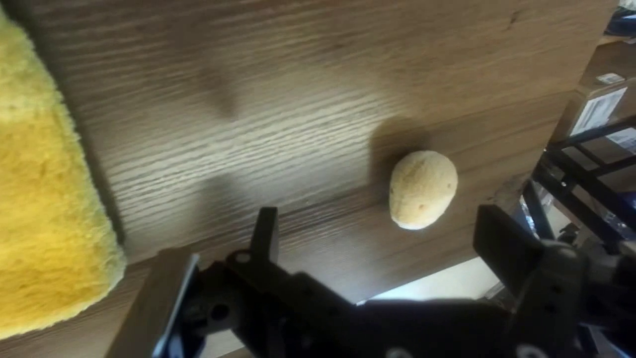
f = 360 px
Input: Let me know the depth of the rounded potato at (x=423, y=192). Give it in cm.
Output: 20.7
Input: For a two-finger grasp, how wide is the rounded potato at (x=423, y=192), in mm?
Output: 40
